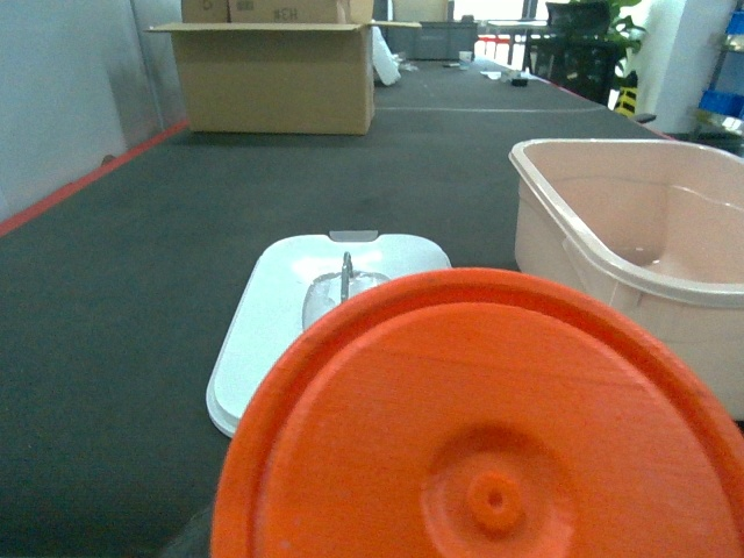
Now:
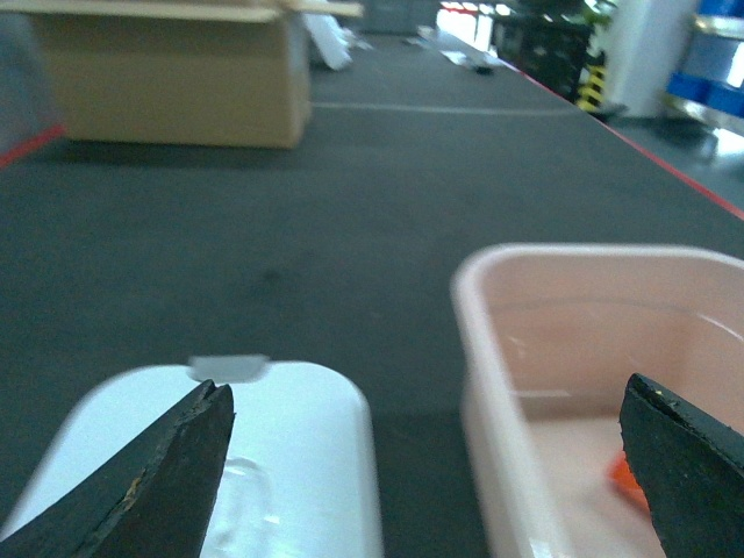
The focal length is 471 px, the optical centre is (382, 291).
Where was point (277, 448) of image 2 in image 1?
[394, 271]
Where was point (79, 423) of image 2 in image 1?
[266, 259]
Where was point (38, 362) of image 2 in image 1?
[224, 239]
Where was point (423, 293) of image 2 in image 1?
[480, 211]
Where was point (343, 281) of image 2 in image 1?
[420, 205]
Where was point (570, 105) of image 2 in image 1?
[597, 105]
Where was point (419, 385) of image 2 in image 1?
[482, 252]
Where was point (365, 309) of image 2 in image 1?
[439, 218]
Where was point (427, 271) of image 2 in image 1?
[481, 200]
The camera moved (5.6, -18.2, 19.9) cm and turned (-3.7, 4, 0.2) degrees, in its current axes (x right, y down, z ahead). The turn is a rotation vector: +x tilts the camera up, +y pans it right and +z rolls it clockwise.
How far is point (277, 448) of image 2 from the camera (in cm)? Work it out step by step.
Same point in image 1: (394, 271)
Lens distortion: small
Corrected for the turn = (394, 271) rotated by (3.7, -4, -0.2) degrees = (361, 240)
Shift in y = 240 - 448 = -208 px
Pixels from centre = 240 - 291 = -51 px
Depth = (focal length * move down - pixels from centre * move ahead) / shift = (471 * (-18.2) - (-51) * 19.9) / (-208) = (-8572.2 - (-1014.9)) / (-208) = -7557.3 / (-208) = 36.3 cm
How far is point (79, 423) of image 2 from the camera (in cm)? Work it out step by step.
Same point in image 1: (266, 259)
Lens distortion: small
Corrected for the turn = (266, 259) rotated by (3.7, -4, -0.2) degrees = (229, 228)
Shift in y = 228 - 423 = -195 px
Pixels from centre = 228 - 291 = -63 px
Depth = (focal length * move down - pixels from centre * move ahead) / shift = (471 * (-18.2) - (-63) * 19.9) / (-195) = (-8572.2 - (-1253.7)) / (-195) = -7318.5 / (-195) = 37.5 cm
